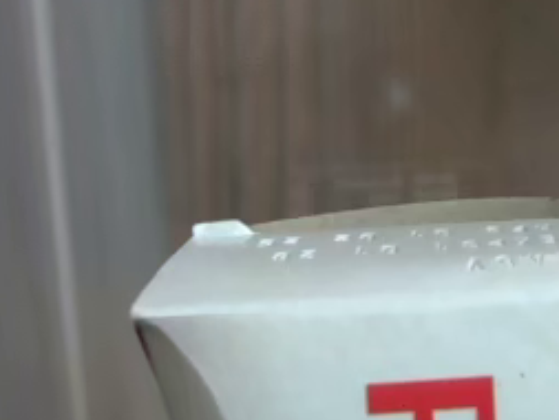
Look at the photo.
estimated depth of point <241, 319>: 0.07 m.
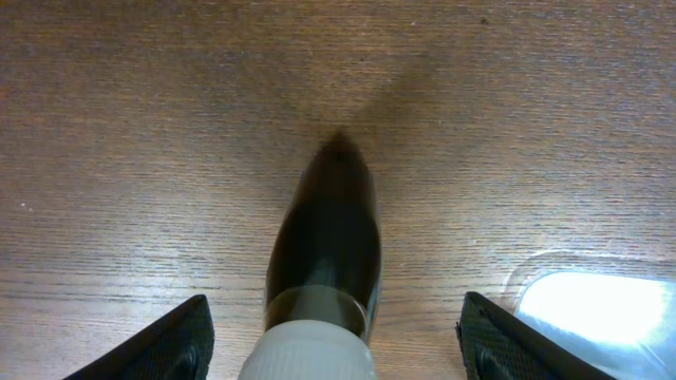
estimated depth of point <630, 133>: 0.14 m.
